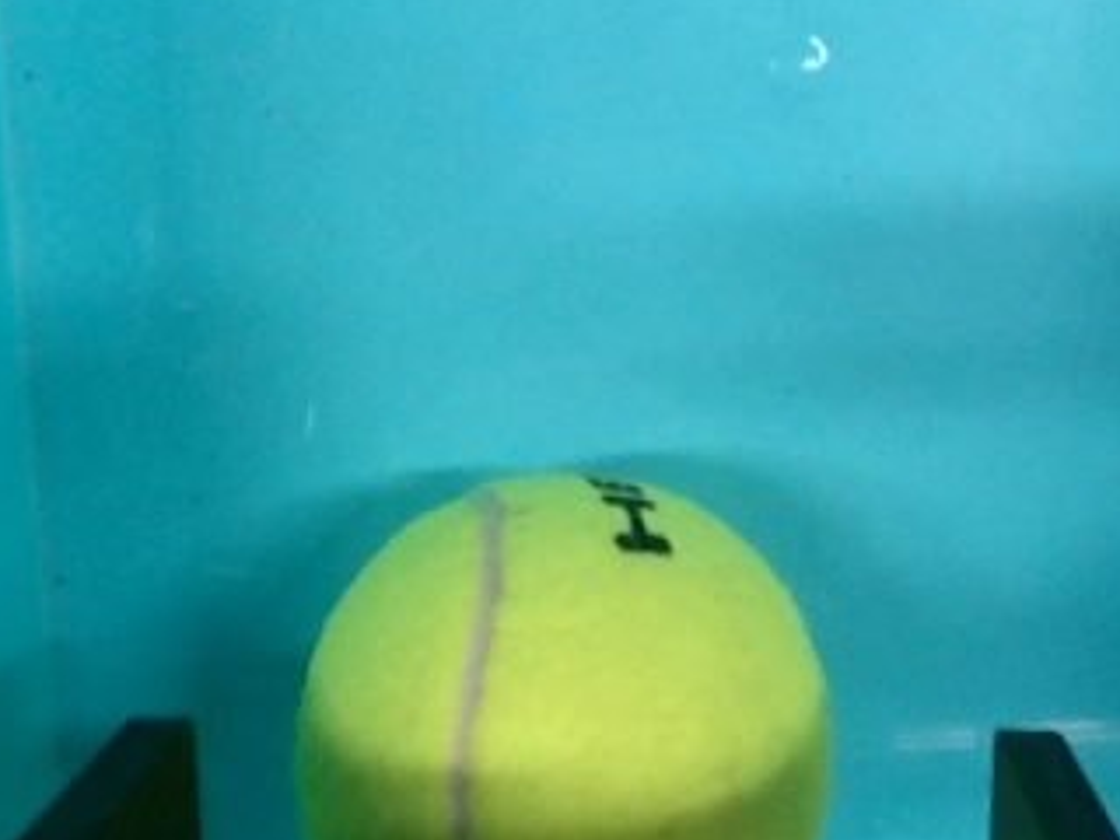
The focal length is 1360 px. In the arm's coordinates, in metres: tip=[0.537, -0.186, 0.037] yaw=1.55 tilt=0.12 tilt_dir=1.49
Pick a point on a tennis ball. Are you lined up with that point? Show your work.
Tennis ball: at (565, 754)
Where the gripper would land: (605, 757)
Error right in the image ≈ -0.005 m
Error up in the image ≈ 0.011 m
Image right, in the arm's axes = (cos(yaw), sin(yaw)) = (cos(1.55), sin(1.55)) = (0.021, 1.000)
Image up, in the arm's axes = (-sin(yaw), cos(yaw)) = (-1.000, 0.021)
Move = error right · image right + error up · image up = -0.005 · (0.021, 1.000) + 0.011 · (-1.000, 0.021) = (-0.011, -0.005) m
New position = tip + move = (0.537, -0.186) + (-0.011, -0.005) = (0.526, -0.191) m
Length of the move = √((-0.011)² + (-0.005)²) = 0.012 m
Lined up (within 0.02 m)? 0.012 < 0.02, so yes
